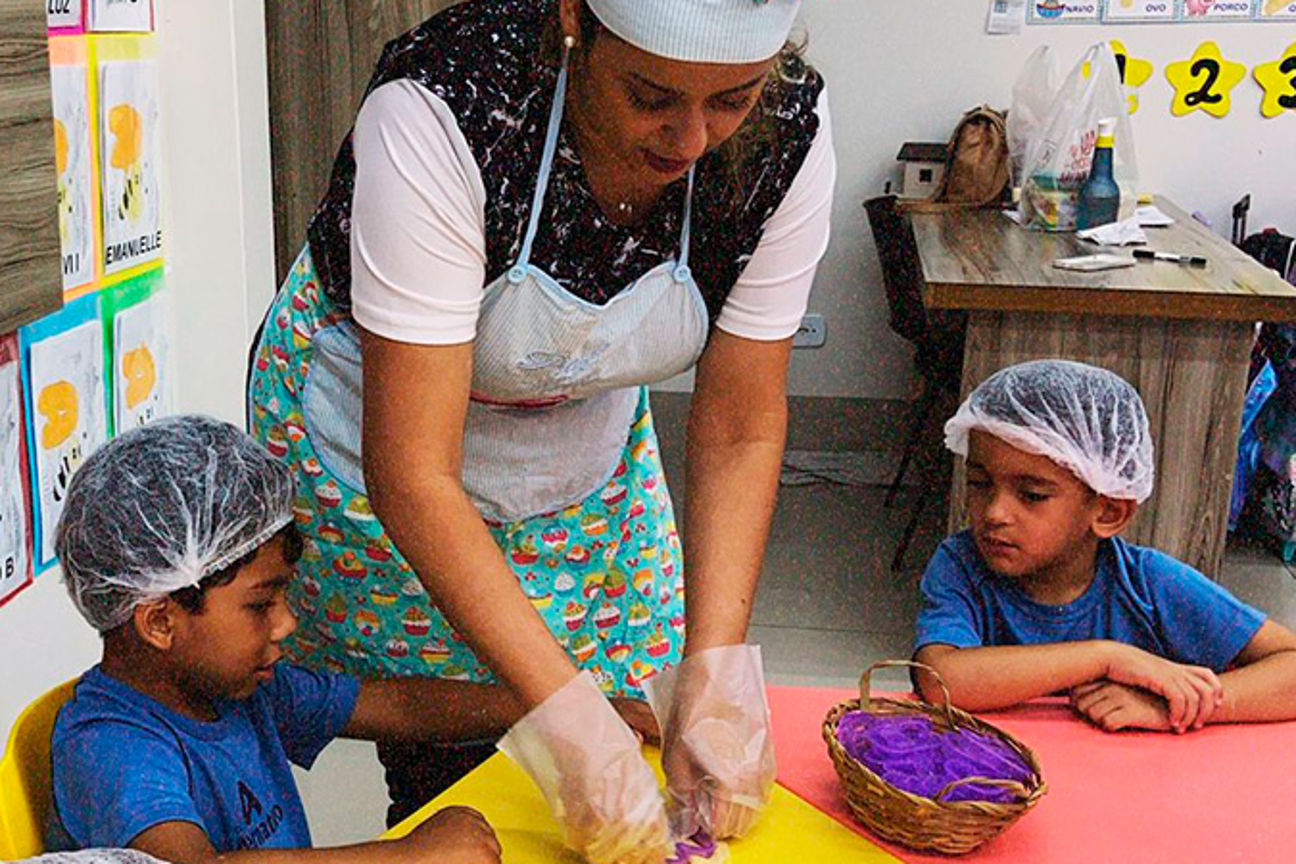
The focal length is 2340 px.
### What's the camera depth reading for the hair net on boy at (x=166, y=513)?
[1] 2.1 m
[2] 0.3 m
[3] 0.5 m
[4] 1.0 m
1

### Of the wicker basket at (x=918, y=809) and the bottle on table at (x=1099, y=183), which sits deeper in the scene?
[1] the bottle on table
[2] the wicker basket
1

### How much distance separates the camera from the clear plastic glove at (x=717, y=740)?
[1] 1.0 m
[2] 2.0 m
2

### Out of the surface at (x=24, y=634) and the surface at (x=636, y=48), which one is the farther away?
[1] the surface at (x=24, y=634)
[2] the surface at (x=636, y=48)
1

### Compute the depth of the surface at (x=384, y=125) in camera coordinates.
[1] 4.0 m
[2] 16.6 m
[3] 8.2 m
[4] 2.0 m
4

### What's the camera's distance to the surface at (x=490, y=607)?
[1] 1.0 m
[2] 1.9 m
2

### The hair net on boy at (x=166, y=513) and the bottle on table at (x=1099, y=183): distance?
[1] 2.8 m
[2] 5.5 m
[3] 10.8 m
1

